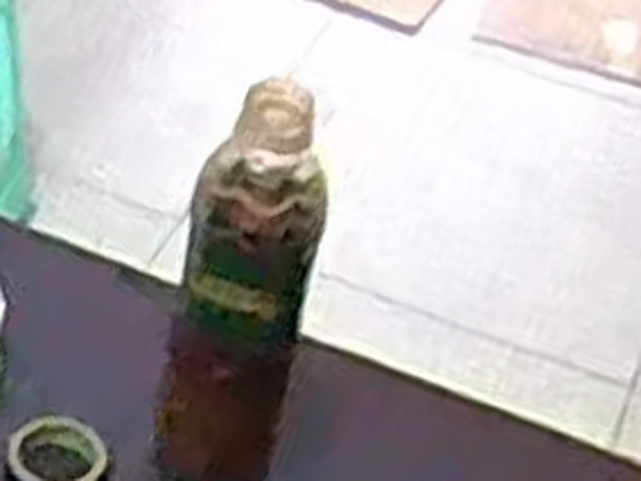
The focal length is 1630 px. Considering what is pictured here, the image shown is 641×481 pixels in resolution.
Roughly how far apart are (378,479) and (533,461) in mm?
82

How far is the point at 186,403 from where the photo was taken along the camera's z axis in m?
0.801

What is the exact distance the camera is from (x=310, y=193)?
0.698 metres

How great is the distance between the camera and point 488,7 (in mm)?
2668

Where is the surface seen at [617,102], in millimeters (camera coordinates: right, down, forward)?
(402, -189, 2346)

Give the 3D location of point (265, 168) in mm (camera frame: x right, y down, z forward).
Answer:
(-23, -30, 688)

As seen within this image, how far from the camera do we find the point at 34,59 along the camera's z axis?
2777 millimetres

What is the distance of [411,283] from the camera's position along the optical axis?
2743 millimetres

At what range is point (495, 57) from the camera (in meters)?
2.507

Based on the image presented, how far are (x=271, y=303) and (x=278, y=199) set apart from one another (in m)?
0.058

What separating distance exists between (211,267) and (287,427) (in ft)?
0.456

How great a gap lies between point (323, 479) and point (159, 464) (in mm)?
92

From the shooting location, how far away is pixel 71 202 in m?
2.043

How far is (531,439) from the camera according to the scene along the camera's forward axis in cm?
87.5

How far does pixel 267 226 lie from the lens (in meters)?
0.696

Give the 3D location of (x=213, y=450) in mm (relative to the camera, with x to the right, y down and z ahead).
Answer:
(-53, 104, 811)
